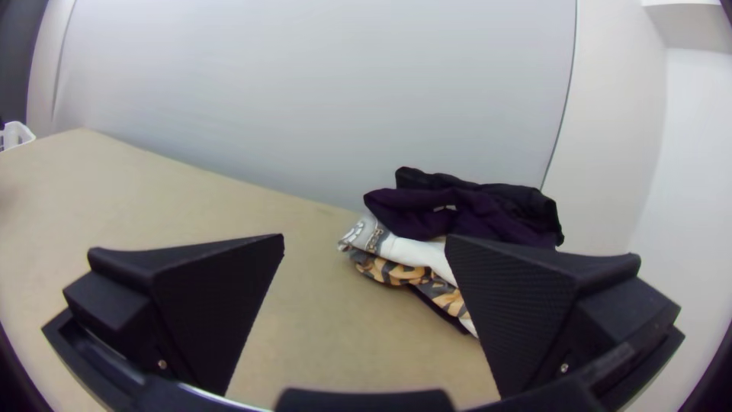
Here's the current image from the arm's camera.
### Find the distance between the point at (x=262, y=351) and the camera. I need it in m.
0.180 m

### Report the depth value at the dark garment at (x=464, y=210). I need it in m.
0.292 m

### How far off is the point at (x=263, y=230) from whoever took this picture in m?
0.376 m

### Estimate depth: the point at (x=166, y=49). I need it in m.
0.478 m

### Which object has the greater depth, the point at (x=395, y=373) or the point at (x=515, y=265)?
The point at (x=395, y=373)

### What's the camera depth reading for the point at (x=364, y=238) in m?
0.334 m

